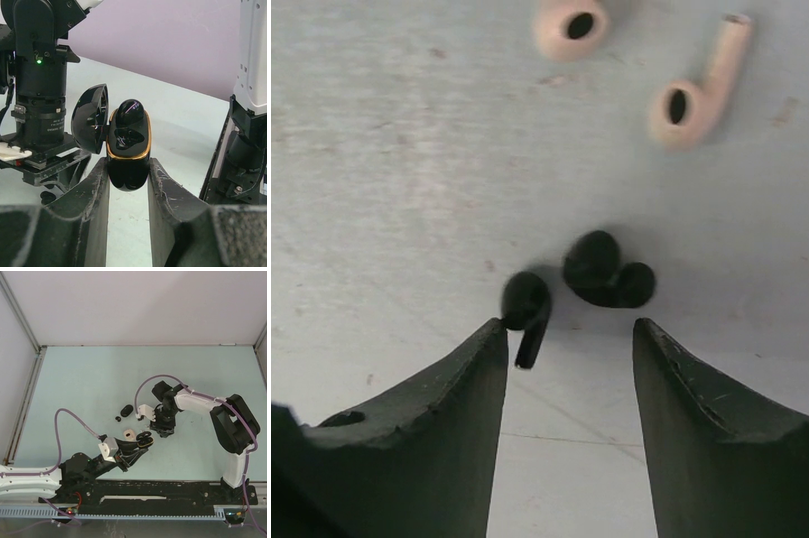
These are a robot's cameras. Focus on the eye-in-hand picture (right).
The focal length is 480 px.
How far am I from the black stemmed earbud at (527, 305), measured at the fingertips in m?
Answer: 0.015 m.
